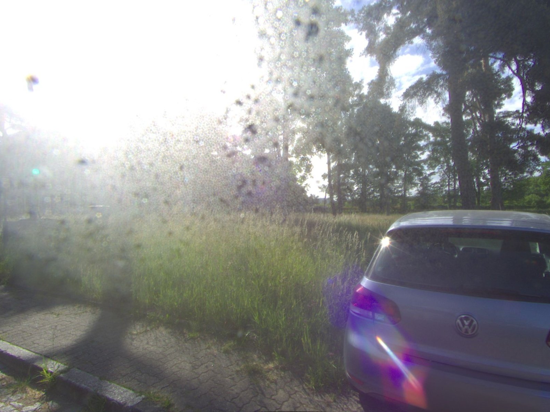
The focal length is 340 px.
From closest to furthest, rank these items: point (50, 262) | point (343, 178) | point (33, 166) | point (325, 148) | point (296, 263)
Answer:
1. point (296, 263)
2. point (50, 262)
3. point (325, 148)
4. point (343, 178)
5. point (33, 166)

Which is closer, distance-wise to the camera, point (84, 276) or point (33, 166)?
point (84, 276)

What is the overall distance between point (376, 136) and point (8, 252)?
931cm

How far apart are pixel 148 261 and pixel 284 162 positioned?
16119mm

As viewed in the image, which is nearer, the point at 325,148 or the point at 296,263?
the point at 296,263

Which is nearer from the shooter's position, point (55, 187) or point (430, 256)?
point (430, 256)

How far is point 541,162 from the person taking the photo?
6.41 m

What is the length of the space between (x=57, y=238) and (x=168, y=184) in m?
21.3

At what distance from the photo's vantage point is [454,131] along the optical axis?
11135 mm

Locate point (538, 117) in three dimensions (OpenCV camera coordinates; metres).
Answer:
(5.06, -1.64, 6.29)

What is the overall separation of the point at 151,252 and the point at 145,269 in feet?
0.97

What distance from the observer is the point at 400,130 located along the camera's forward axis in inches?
265

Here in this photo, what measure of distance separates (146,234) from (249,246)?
239 cm

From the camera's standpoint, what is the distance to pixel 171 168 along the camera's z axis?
25.5 m

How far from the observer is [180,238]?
5801mm

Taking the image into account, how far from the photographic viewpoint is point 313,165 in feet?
72.9

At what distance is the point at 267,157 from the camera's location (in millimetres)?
21571

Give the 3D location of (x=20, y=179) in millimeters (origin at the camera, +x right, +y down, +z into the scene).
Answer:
(-46642, -4650, 64285)

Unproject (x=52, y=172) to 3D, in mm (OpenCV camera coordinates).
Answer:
(-36958, -5281, 58003)

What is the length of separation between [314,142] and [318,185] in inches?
1264

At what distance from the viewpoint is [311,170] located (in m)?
21.9

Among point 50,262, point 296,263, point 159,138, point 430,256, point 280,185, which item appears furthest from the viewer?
point 159,138

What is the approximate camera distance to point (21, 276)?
22.5 feet
